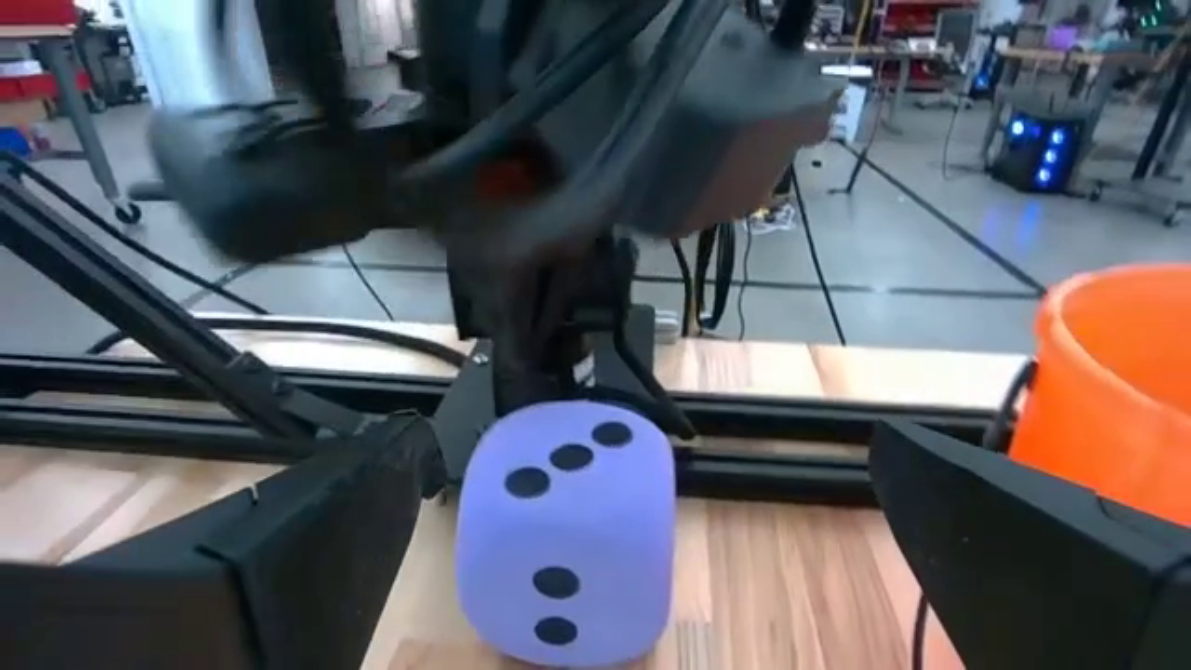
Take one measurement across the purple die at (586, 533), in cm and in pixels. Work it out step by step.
Actual size ≈ 7.7 cm
Edges: (458, 533), (672, 533)
Size in pixels = 672 - 458 = 214 px
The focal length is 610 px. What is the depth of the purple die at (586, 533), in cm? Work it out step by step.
Depth = focal length · actual size / size in pixels = 610 · 7.7 / 214 = 21.9 cm
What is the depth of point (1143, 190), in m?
3.54
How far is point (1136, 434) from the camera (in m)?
0.17
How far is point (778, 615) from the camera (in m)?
0.27
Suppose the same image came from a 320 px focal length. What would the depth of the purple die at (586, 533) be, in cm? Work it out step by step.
Depth = focal length · actual size / size in pixels = 320 · 7.7 / 214 = 11.5 cm
